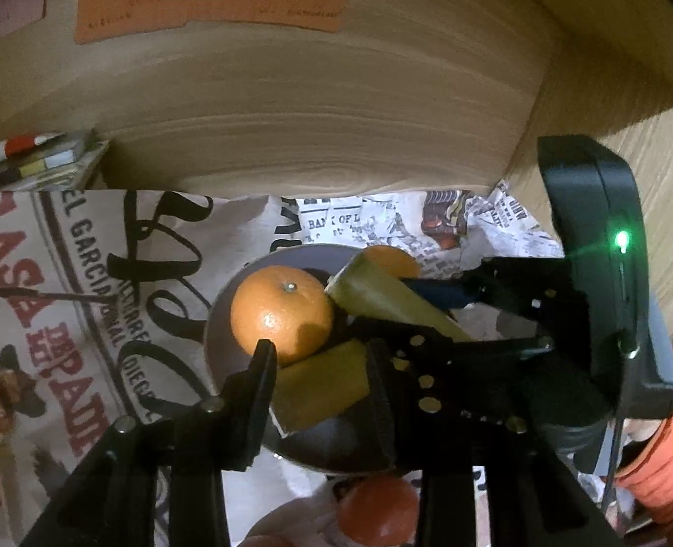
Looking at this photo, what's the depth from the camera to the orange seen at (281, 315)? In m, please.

0.168 metres or so.

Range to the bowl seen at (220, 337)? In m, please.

That's 0.186 metres.

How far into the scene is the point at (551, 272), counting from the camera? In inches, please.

I'd say 5.6 inches.

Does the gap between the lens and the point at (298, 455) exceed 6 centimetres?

Yes

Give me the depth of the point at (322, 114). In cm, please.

Estimated at 24.3 centimetres.

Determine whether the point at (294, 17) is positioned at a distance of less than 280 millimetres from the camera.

Yes

